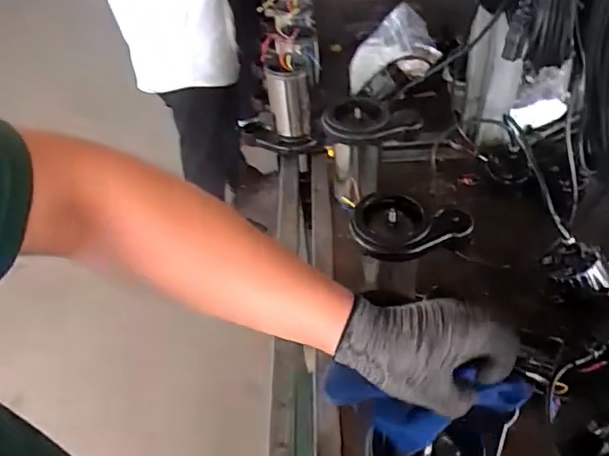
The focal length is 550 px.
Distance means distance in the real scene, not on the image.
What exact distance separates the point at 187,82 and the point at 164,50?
10.6 cm

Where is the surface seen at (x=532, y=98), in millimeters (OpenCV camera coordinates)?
(460, -263, 1074)

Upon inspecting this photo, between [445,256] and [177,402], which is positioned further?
[177,402]

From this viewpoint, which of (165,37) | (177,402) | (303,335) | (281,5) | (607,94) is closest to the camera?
(303,335)

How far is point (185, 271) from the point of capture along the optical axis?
0.44 metres

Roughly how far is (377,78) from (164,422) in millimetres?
1061

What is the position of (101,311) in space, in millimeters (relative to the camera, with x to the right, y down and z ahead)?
(-569, 236, 1593)

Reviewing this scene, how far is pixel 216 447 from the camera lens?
1.44m

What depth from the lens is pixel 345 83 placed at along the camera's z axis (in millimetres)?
1386

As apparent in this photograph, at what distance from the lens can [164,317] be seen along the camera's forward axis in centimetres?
160.7

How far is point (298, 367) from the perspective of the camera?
2.586 ft

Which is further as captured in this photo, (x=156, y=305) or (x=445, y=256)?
(x=156, y=305)

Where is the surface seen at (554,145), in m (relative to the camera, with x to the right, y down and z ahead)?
(0.509, -0.169, 1.079)

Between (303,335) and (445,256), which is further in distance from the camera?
(445,256)

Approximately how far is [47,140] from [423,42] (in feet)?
3.48

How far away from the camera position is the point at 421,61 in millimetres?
1237

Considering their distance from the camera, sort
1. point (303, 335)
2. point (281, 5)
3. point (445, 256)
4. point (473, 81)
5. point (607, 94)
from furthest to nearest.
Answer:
point (281, 5) → point (473, 81) → point (445, 256) → point (607, 94) → point (303, 335)

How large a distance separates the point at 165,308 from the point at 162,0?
806 millimetres

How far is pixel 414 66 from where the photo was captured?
1.24 meters

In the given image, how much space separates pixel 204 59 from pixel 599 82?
114.5cm

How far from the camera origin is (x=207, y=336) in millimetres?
1590

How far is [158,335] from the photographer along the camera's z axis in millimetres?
1639

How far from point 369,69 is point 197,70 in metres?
0.49
